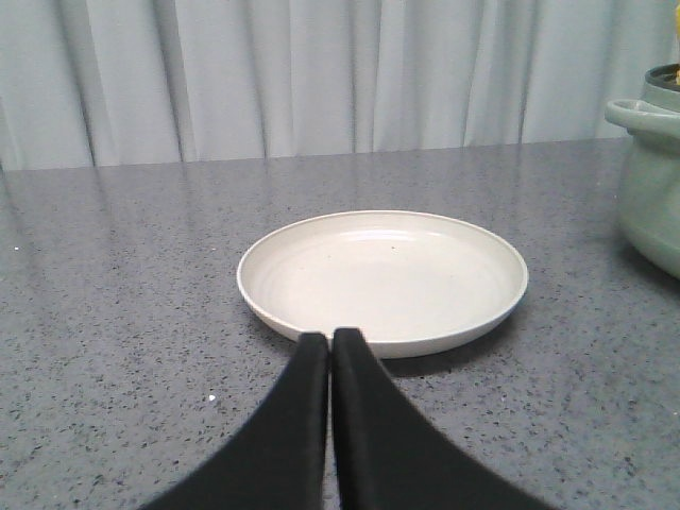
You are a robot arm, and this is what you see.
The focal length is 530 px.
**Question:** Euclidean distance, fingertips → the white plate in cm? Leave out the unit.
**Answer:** 27.7

